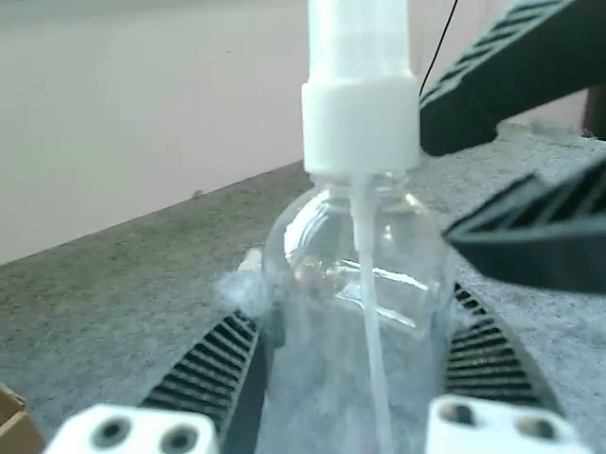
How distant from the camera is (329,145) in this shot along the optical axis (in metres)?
0.072

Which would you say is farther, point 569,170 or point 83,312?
point 569,170

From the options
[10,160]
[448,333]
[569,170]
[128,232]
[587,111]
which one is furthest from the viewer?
[587,111]

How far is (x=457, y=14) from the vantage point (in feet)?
2.202

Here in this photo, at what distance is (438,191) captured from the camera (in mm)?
475

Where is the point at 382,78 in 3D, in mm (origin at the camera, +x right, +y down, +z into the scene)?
(13, -25, 70)

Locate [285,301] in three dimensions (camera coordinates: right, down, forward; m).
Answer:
(-0.004, 0.017, 0.098)

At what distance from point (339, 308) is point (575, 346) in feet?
0.830

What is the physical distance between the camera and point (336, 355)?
0.097 metres

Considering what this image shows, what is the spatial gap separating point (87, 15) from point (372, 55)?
39.9 centimetres

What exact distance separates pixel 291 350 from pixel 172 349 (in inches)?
8.75

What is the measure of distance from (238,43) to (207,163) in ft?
0.444

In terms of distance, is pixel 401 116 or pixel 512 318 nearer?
pixel 401 116

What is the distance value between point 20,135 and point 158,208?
14.8cm

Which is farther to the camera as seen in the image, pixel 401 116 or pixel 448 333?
pixel 448 333

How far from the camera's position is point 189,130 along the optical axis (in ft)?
1.547

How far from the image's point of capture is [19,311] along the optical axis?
1.139 ft

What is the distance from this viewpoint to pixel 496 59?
0.085 metres

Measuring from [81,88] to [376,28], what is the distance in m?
0.401

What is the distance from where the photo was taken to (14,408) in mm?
224

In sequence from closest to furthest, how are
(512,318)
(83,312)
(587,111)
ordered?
(512,318)
(83,312)
(587,111)

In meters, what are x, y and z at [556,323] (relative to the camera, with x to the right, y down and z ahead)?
(0.173, 0.065, 0.293)

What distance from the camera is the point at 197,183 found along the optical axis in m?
0.499
